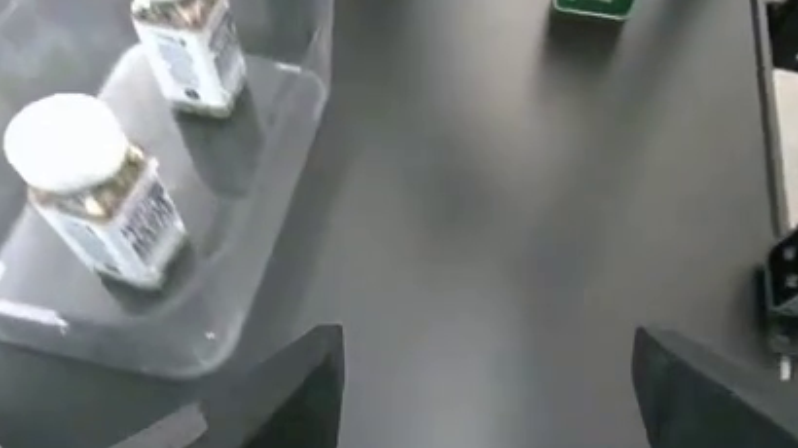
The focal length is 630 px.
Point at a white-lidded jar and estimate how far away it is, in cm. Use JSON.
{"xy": [98, 193], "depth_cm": 27.7}
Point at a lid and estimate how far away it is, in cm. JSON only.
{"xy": [67, 145], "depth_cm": 26.6}
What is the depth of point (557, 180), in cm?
41.3
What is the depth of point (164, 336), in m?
0.31
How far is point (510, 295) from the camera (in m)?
0.37
